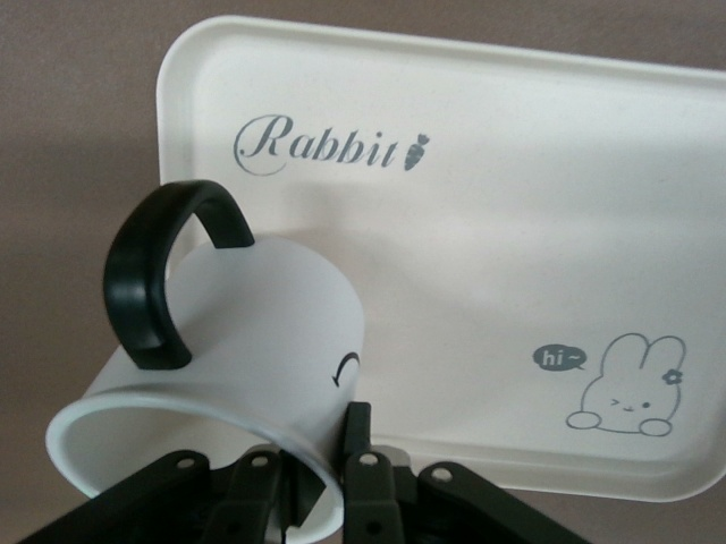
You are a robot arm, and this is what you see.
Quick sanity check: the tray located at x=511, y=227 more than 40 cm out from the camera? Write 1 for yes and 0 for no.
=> 0
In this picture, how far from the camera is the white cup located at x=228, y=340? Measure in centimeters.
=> 13.6 cm
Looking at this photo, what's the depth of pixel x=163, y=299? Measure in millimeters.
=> 115 mm
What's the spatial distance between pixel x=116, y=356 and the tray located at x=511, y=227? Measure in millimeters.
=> 167 mm
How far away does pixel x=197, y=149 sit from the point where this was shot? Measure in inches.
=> 7.7 in
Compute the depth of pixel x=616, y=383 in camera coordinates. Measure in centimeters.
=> 23.2 cm
